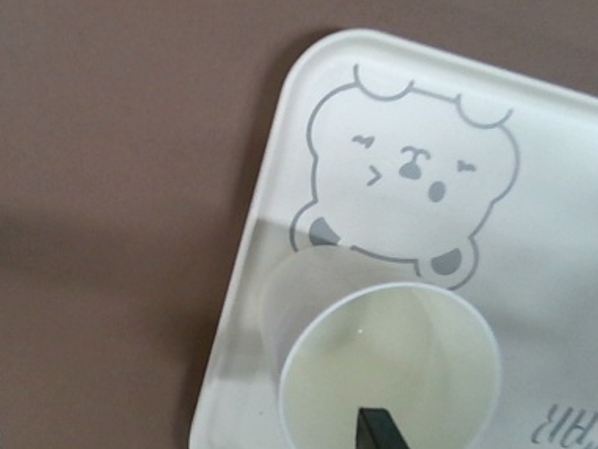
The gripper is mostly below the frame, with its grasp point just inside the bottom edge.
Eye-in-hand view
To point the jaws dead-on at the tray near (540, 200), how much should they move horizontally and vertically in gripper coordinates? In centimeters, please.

Right by 16.2 centimeters, up by 5.7 centimeters.

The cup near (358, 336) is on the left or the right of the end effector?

Right.

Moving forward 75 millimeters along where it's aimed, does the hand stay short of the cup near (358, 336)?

Yes.

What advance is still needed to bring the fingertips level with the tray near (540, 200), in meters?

About 0.124 meters.

